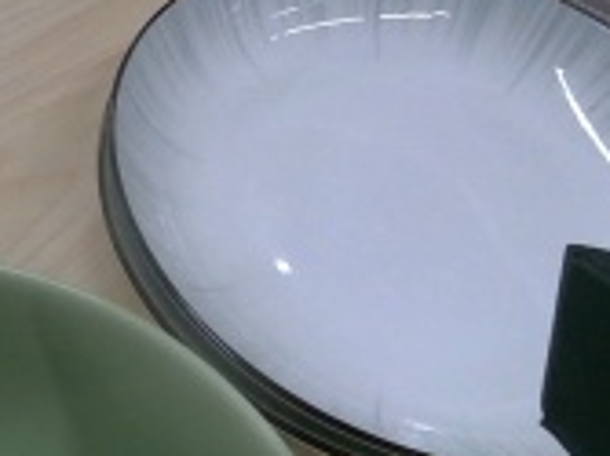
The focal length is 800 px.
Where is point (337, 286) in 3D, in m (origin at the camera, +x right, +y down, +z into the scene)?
(0.008, 0.016, 0.216)

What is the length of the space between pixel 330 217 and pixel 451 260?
0.036 meters

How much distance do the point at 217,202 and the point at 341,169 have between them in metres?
0.042

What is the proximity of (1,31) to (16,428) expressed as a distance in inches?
7.15

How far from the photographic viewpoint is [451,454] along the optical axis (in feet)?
0.610

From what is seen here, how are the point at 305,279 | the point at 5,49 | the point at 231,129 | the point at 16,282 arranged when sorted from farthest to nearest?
the point at 5,49 → the point at 231,129 → the point at 305,279 → the point at 16,282

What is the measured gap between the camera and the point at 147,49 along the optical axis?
0.714 feet

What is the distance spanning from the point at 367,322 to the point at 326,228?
0.102ft

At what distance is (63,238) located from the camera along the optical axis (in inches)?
8.58

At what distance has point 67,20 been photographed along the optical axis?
0.275 m

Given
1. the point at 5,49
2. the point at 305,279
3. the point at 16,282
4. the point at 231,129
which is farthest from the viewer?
the point at 5,49

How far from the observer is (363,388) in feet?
0.642

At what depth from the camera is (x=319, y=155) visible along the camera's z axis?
0.242 m

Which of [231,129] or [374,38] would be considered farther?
[374,38]

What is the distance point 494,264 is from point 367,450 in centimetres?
8.9

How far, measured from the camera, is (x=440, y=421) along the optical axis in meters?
0.194

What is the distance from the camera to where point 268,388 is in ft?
0.533

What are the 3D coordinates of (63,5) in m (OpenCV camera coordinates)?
(-0.088, -0.081, 0.279)

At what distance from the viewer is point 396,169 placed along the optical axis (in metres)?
0.247

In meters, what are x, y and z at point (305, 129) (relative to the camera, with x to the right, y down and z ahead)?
(-0.001, -0.030, 0.246)

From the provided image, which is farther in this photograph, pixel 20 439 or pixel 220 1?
pixel 220 1

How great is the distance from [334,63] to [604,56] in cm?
8.5

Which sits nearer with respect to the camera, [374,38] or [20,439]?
[20,439]
